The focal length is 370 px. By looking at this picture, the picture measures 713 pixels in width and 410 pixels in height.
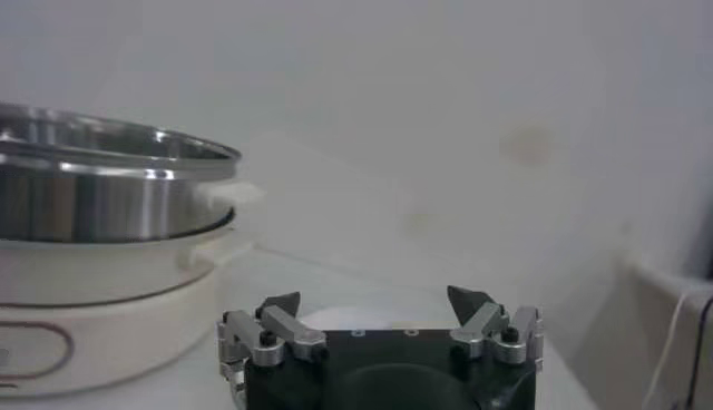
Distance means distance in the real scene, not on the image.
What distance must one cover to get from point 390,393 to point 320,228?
59.8 centimetres

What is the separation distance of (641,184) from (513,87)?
28.5 cm

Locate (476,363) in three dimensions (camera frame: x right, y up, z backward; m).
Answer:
(0.047, -0.061, -0.146)

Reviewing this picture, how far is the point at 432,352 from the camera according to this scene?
149 mm

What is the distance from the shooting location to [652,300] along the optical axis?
0.673 m

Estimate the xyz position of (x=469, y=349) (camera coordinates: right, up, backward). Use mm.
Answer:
(45, -56, -149)

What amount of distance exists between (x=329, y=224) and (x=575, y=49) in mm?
522

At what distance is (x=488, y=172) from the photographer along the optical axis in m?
0.662

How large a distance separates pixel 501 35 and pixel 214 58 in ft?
1.677

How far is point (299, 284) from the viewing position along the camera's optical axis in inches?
25.10

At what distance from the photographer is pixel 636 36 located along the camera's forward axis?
23.30 inches

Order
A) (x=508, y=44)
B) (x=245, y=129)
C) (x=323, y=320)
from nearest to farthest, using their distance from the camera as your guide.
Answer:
(x=323, y=320) → (x=508, y=44) → (x=245, y=129)

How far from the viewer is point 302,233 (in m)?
0.722

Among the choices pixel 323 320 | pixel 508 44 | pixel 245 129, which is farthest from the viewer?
pixel 245 129

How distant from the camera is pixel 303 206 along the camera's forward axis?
71.0cm

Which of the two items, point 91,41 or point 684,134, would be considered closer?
point 684,134

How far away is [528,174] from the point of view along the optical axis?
25.78 inches

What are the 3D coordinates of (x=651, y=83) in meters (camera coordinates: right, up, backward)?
(0.486, 0.214, -0.604)

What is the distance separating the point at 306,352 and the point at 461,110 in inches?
22.99

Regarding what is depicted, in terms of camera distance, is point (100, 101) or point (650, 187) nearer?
point (650, 187)

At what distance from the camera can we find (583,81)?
24.18 inches

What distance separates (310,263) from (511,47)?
534 mm

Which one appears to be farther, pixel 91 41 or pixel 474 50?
pixel 91 41
